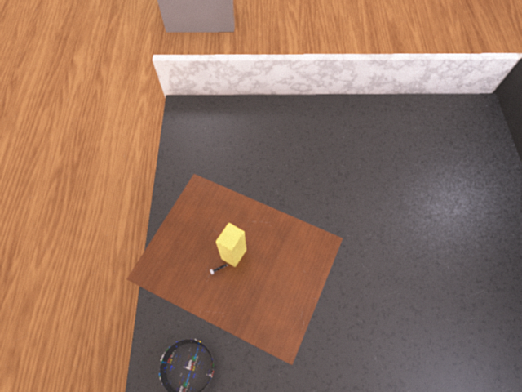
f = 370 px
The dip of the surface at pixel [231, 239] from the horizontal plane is 1°.
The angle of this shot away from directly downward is 26°.
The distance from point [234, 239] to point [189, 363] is 0.278 m.
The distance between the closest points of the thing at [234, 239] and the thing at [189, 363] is 0.177 m.
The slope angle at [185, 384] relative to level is 0°.
